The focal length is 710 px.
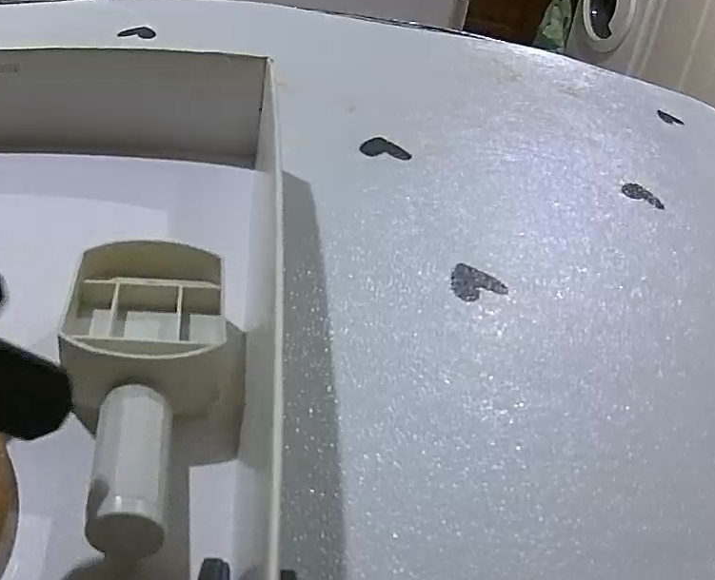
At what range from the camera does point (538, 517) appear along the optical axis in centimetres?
20.2

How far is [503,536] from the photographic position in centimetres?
19.3

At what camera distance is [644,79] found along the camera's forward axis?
97.45 inches

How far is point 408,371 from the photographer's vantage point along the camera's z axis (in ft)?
0.794

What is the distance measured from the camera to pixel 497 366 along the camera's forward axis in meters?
0.253

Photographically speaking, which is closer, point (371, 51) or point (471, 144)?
point (471, 144)

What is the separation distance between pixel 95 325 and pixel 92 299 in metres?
0.013

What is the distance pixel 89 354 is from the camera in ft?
0.593

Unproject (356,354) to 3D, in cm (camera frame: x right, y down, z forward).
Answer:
(0.0, 2.2, 24.3)

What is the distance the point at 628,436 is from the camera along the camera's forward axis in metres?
0.238

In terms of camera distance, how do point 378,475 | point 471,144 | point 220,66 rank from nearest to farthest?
point 378,475 → point 220,66 → point 471,144

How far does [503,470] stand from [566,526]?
2.7 cm

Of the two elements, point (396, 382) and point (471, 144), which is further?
point (471, 144)

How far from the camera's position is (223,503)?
7.17 inches

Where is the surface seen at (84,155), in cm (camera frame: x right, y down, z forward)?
(-12.7, -6.8, 31.7)

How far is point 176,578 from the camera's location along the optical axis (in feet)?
0.527

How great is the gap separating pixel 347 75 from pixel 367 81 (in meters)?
0.014

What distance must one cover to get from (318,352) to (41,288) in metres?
0.102

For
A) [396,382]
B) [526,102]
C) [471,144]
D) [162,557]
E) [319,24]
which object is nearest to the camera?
[162,557]

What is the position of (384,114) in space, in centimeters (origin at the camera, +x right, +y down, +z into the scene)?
(1.8, -10.5, 41.5)

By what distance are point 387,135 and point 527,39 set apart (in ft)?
10.241

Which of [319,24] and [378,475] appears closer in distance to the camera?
[378,475]

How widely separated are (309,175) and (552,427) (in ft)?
0.565
